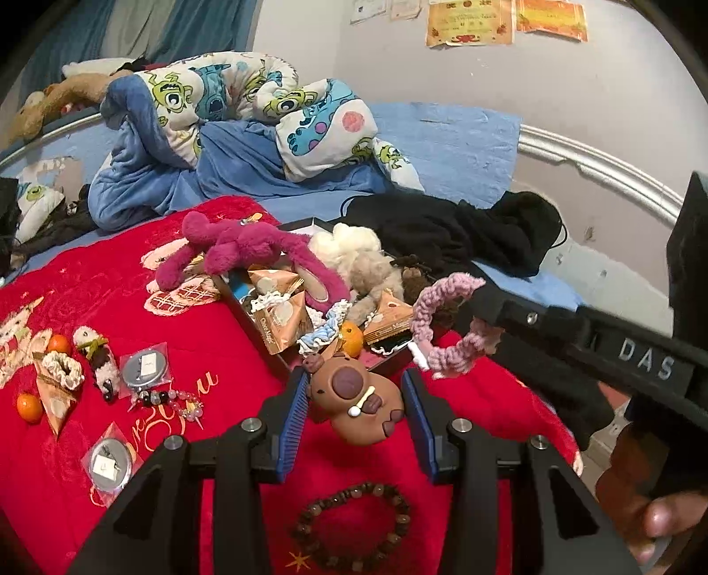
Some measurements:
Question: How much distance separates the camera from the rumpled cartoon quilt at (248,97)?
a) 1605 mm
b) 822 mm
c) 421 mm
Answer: b

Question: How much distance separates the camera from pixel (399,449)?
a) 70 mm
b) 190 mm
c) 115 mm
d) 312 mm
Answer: b

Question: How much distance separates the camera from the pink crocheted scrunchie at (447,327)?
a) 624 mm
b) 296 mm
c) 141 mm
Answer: b

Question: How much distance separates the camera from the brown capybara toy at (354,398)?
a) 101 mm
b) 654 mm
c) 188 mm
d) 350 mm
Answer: a

